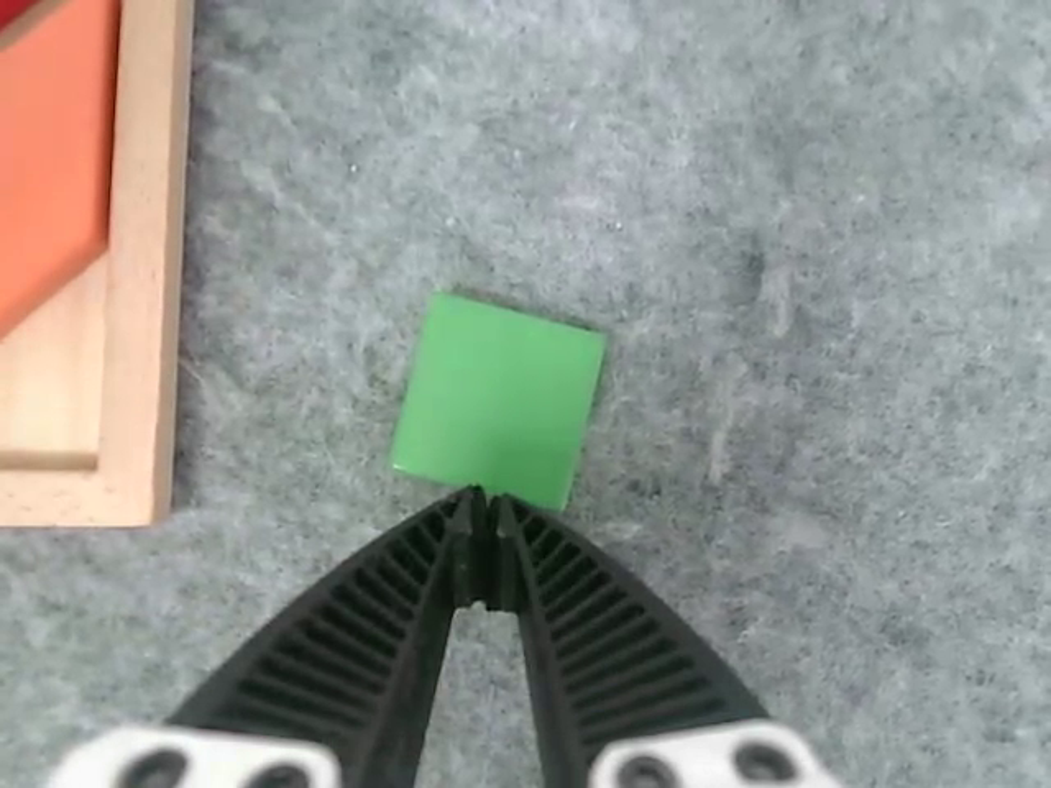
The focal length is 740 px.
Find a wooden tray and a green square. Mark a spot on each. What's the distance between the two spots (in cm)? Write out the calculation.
Wooden tray: pixel (89, 361), depth: about 13.3 cm
Green square: pixel (501, 386), depth: about 14.6 cm
Difference across the image: about 7.3 cm
Depth difference = 14.6 - 13.3 = 1.3 cm
Total distance = sqrt(difference across the image^2 + depth difference^2) = sqrt(7.3^2 + 1.3^2) = 7.4 cm
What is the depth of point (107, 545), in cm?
13.7
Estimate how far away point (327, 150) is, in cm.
14.7
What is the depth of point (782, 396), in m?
0.158
